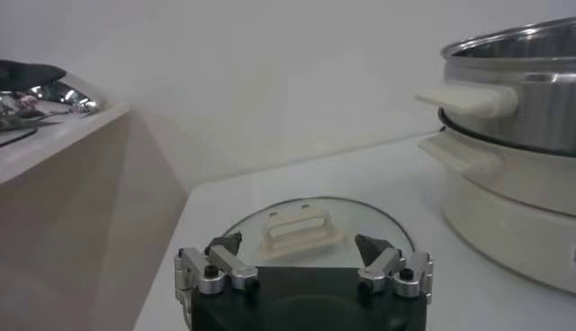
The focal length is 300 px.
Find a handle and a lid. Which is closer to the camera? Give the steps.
Handle: pixel (481, 100), depth ≈ 24.0 cm
Lid: pixel (301, 232), depth ≈ 37.8 cm
Depths: 24.0 < 37.8
Answer: handle
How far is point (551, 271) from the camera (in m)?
0.27
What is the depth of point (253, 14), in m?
0.54
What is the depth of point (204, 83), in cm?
57.9
